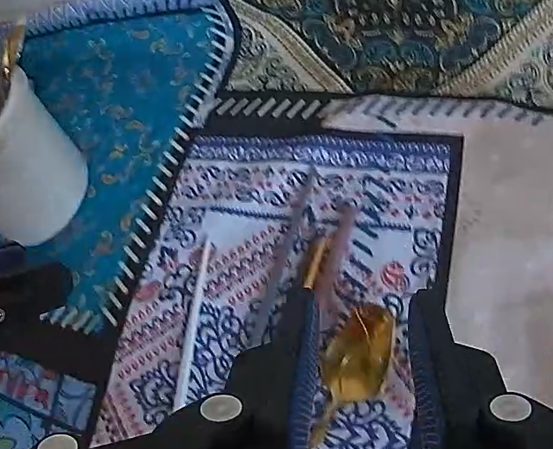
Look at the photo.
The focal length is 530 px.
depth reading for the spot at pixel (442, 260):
26 cm
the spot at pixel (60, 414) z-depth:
28 cm
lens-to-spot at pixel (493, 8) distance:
29 cm
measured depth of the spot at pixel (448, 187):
28 cm
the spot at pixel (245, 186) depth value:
32 cm
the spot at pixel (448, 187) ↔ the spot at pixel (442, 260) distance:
4 cm
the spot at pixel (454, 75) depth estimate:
32 cm
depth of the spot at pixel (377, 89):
32 cm
